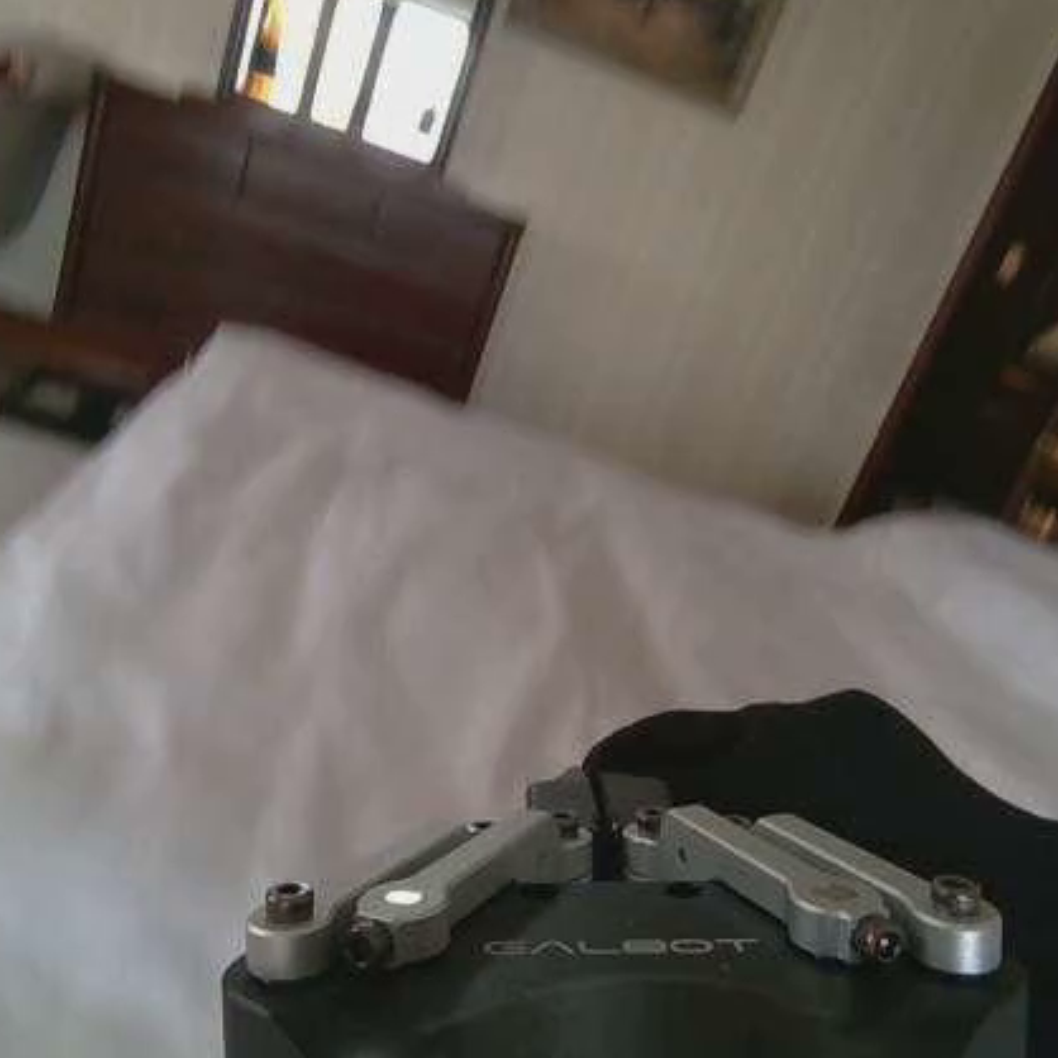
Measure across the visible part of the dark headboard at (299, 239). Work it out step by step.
True size ≈ 113.2 cm
Opposite edges: (76, 197), (503, 279)
Size in the image = sqrt((503 - 76)^2 + (279 - 197)^2) = 435 px
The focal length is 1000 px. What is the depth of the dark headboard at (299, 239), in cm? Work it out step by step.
Depth = focal length * true size / size in the image = 1000 * 113.2 / 435 = 260.2 cm
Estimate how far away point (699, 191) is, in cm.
322.4
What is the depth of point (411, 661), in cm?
69.7
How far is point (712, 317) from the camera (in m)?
3.391
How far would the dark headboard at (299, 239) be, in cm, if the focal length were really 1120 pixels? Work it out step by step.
Depth = focal length * true size / size in the image = 1120 * 113.2 / 435 = 291.5 cm
